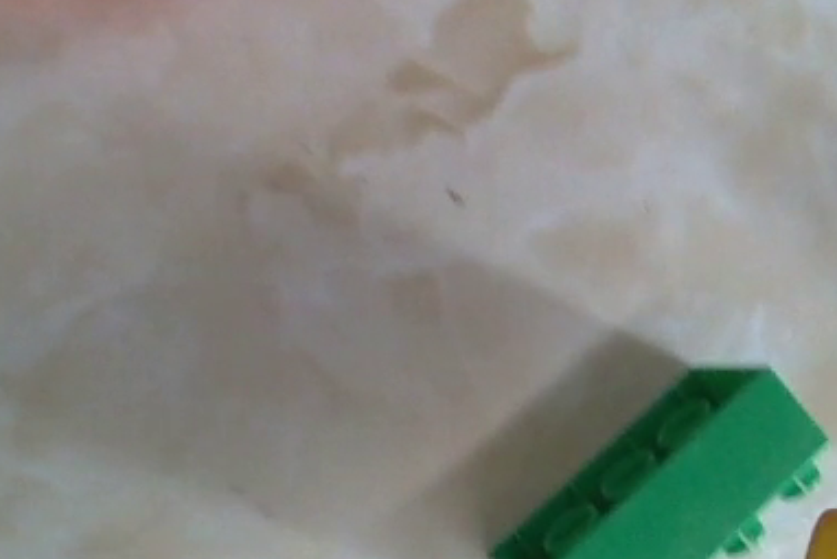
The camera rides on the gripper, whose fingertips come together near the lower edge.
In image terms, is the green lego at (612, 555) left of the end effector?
no
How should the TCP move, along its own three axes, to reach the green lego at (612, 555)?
right 4.2 cm, then down 4.9 cm, then forward 4.6 cm
